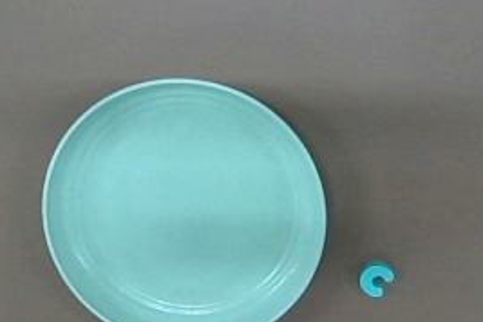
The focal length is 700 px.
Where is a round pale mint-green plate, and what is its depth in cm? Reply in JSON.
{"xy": [183, 208], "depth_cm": 50.8}
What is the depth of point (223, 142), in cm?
49.3
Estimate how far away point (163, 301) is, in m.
0.523
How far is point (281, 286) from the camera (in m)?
0.506
